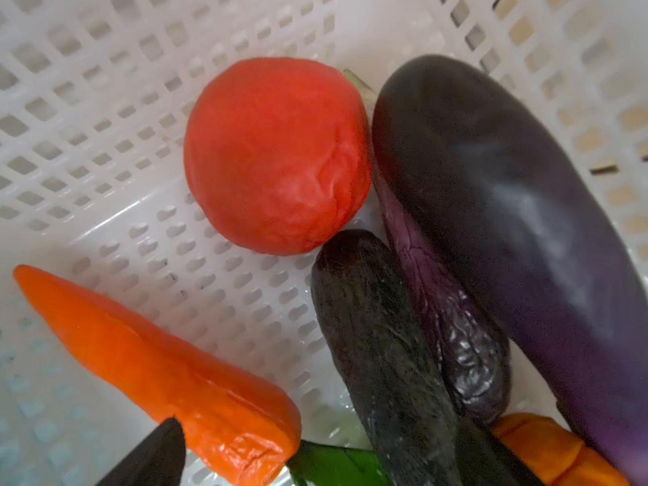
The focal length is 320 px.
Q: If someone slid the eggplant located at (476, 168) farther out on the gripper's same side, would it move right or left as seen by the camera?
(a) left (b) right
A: (b)
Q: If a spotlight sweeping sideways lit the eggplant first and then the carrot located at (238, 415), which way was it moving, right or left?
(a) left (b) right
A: (a)
